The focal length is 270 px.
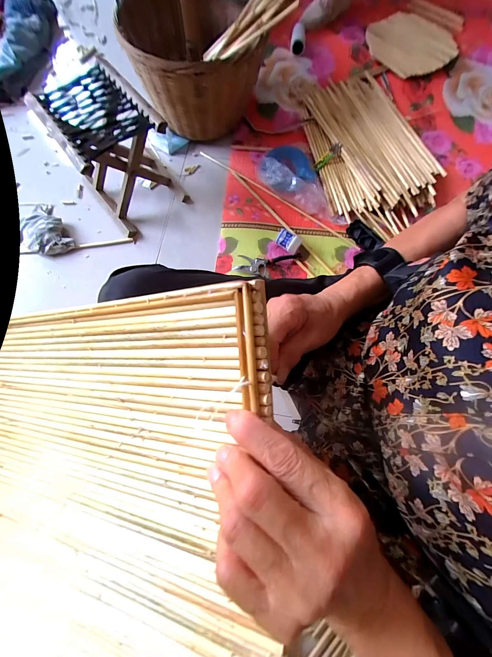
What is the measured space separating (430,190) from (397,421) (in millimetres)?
892

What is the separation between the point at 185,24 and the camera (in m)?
0.56

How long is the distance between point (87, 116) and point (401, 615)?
3.056ft

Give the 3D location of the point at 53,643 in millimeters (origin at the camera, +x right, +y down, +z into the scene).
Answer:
(-182, 298, 253)

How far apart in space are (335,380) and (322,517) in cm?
16.4

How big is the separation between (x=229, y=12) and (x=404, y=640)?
4.014ft

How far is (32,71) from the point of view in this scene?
2.954 feet

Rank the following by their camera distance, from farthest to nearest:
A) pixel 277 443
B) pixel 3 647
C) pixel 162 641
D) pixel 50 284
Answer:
pixel 50 284 > pixel 3 647 > pixel 162 641 > pixel 277 443

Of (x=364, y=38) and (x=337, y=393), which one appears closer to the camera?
(x=337, y=393)

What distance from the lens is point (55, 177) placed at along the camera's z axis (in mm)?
842

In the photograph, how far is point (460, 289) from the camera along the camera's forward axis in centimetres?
17.7

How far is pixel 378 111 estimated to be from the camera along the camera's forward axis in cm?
88.7

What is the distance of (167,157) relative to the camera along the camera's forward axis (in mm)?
851

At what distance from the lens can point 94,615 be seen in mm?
234

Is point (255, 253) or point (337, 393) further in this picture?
point (255, 253)

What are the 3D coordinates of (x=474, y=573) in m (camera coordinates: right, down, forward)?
(0.136, 0.146, 0.159)

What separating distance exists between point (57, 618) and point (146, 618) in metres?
0.12

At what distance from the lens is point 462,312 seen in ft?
0.56

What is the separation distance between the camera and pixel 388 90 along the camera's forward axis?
3.061 feet

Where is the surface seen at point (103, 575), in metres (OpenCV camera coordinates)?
(-0.125, 0.217, 0.235)

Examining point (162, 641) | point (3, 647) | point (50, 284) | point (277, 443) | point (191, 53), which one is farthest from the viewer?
point (50, 284)

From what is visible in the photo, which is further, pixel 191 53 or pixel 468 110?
pixel 468 110

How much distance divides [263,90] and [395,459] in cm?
116.2
